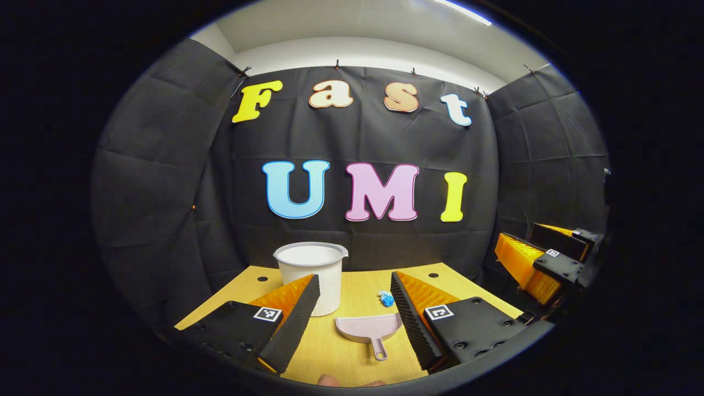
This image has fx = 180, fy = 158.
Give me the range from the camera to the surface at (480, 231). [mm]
818 mm.
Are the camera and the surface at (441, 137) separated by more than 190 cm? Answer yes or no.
No.
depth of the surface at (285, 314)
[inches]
3 in.
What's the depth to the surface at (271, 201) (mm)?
754 mm.
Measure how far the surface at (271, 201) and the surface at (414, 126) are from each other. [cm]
81 cm.
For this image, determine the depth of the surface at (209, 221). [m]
0.71 m.
